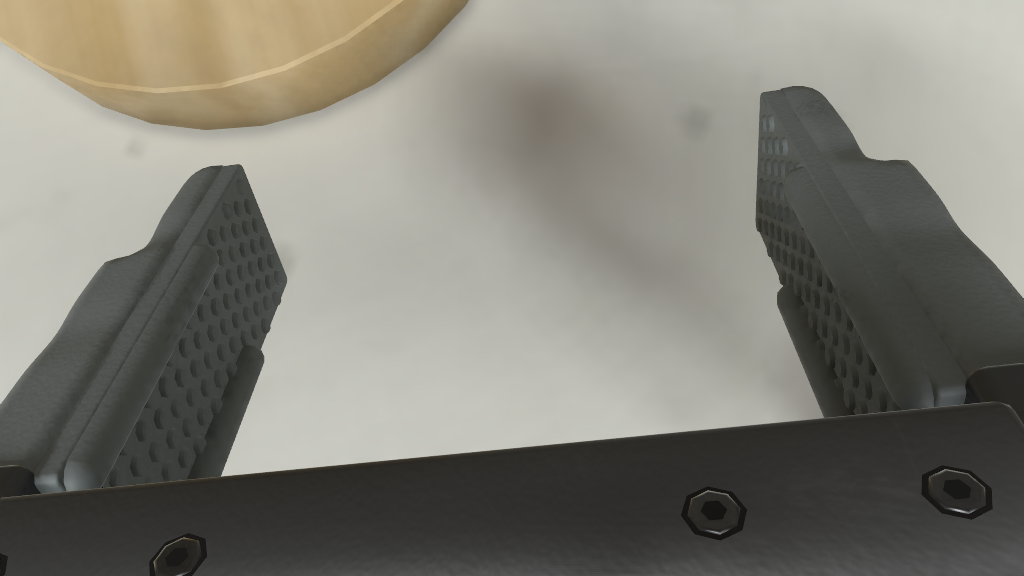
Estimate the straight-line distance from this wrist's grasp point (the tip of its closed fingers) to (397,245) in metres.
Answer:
0.136

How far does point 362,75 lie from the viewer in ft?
0.938

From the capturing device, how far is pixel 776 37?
0.281 meters

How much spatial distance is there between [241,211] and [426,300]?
13.6 cm

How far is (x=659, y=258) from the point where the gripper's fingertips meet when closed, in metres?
0.130

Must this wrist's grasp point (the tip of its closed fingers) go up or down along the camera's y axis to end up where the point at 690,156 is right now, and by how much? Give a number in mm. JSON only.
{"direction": "up", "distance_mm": 28}

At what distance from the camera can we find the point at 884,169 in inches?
4.41

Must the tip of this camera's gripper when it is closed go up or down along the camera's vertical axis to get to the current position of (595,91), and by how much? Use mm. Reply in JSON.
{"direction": "up", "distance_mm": 52}

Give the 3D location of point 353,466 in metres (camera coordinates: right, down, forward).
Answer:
(-0.014, 0.016, 0.070)

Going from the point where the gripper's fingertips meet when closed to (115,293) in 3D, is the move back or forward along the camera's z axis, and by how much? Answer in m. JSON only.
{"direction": "back", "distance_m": 0.036}

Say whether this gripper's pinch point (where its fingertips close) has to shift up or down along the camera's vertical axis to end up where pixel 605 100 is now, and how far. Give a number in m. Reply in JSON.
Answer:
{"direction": "up", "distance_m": 0.049}

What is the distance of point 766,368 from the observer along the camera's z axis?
260 millimetres

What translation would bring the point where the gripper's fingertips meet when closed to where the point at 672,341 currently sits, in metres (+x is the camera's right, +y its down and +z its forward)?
(0.055, 0.036, 0.113)

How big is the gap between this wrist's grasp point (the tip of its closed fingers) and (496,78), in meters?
0.150

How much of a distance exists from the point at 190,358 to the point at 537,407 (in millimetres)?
159

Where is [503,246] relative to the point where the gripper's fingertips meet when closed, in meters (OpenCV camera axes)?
(-0.002, 0.004, 0.126)

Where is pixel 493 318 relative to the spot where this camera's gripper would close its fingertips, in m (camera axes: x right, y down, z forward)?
(-0.005, 0.029, 0.121)

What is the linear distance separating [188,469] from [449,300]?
0.163m

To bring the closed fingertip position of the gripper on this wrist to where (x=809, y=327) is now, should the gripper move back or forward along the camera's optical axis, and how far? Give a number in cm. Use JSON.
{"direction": "back", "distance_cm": 3.0}

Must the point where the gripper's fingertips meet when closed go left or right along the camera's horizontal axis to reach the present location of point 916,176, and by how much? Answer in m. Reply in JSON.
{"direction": "right", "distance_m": 0.058}
